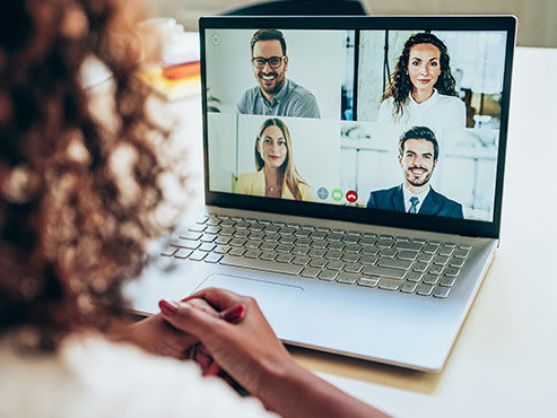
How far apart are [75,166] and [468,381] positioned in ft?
1.46

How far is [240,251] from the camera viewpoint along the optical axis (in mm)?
927

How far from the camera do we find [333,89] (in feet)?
3.18

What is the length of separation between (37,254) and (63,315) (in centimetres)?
4

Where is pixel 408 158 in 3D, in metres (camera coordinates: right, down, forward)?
(0.18, -0.07, 0.95)

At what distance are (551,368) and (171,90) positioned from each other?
1256 mm

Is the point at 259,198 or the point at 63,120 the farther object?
the point at 259,198

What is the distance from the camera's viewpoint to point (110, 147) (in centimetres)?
42

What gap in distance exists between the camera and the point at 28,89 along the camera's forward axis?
14.0 inches

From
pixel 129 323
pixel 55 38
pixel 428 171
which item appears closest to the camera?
pixel 55 38

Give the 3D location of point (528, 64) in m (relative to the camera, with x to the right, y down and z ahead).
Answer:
(0.66, -0.38, 1.83)

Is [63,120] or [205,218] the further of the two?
[205,218]

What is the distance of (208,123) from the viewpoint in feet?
3.50

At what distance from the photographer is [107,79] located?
0.44 meters

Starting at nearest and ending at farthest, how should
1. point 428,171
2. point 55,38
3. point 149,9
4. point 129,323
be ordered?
point 55,38 → point 149,9 → point 129,323 → point 428,171

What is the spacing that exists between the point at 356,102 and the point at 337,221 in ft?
0.58

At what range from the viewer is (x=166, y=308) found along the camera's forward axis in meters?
0.72

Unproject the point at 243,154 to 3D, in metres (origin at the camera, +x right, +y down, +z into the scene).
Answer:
(-0.05, -0.08, 1.05)

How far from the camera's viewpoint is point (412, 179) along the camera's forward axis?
3.13 ft

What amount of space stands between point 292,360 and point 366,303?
0.15 meters

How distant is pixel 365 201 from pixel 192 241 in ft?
0.83

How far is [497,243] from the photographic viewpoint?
3.03 feet

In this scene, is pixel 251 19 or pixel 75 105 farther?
pixel 251 19
